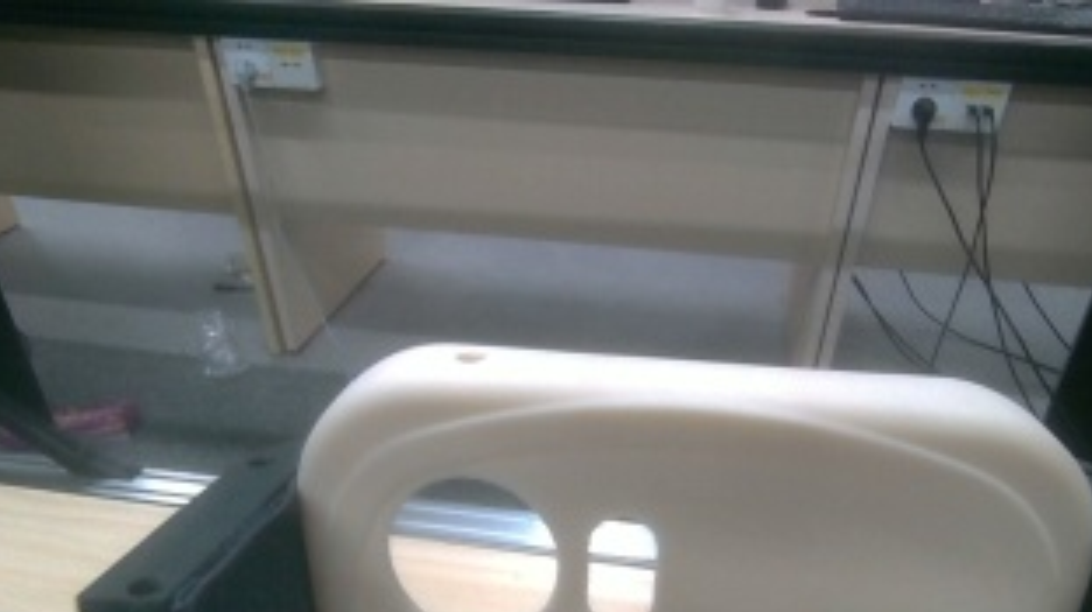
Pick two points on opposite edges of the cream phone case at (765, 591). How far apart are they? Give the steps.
True size ≈ 8.0 cm
Edges: (316, 591), (1083, 591)
Size in the image = 1083 - 316 = 767 px
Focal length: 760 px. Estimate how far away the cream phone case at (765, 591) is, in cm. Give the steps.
Distance from the camera = focal length × true size / size in the image = 760 × 8.0 / 767 = 7.9 cm
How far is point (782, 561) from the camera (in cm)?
7.5
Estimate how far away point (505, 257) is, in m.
2.266
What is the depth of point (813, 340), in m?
1.595
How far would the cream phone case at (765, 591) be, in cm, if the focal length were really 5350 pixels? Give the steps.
Distance from the camera = focal length × true size / size in the image = 5350 × 8.0 / 767 = 55.8 cm
